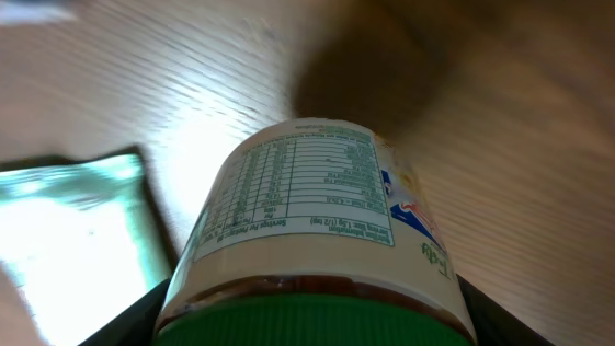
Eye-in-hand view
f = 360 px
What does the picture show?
A close-up of a container with a printed nutrition label and a green end, above a blurry wooden surface with a pale, green-edged object on the left.
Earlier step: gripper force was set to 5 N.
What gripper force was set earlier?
5 N.
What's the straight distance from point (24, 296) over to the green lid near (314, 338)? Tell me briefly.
The distance separating point (24, 296) and the green lid near (314, 338) is roughly 0.249 metres.
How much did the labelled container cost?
Can't tell from the photo.
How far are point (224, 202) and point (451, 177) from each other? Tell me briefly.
The actual distance between point (224, 202) and point (451, 177) is close to 0.117 metres.
